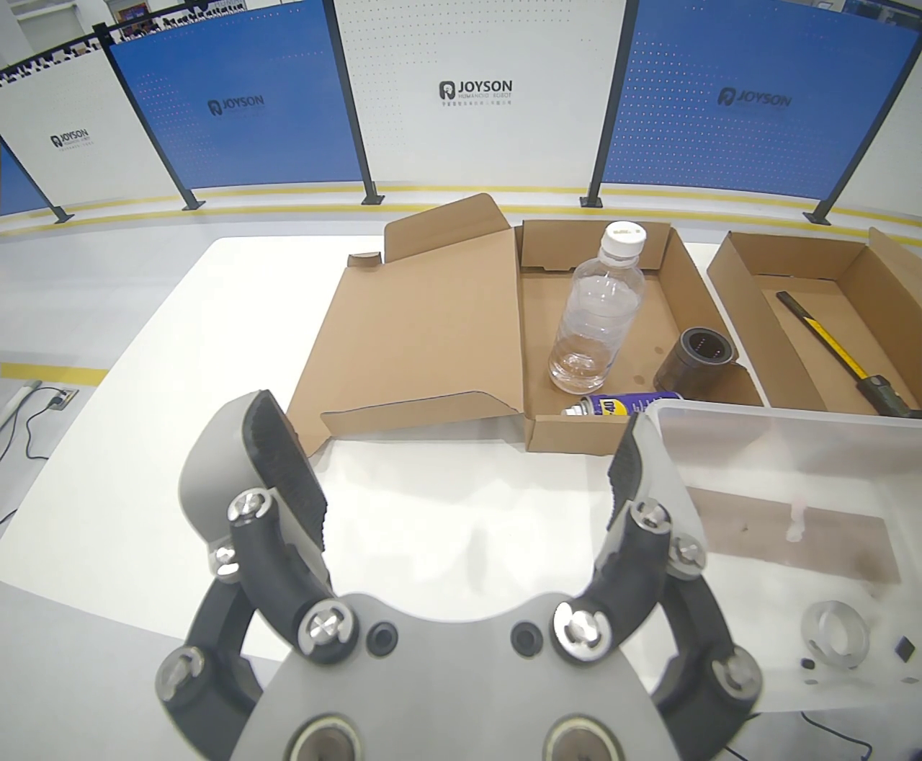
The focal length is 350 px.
**Hey, quick question: would the bottle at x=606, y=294 be too wide for the gripper if the fingers open to 110 millimeters? Answer yes or no.**
no

**For the black cylinder at x=702, y=352 to reach the location of the spray can at x=596, y=403, what distances along the camera's left/right, up/down and forward/back are needed? (in mm)**
left 119, then down 52, then back 16

**Toward which side of the image, left or right, must the bottle move to be horizontally centred?**
left

